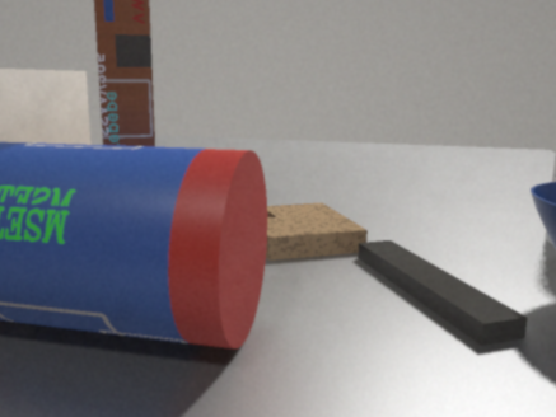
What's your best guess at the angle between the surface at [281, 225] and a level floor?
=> 0°.
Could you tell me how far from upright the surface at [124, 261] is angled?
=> 9°.
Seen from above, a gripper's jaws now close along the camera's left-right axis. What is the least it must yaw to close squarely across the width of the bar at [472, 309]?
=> 18°.
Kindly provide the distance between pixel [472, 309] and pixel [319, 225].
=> 4.1 in.
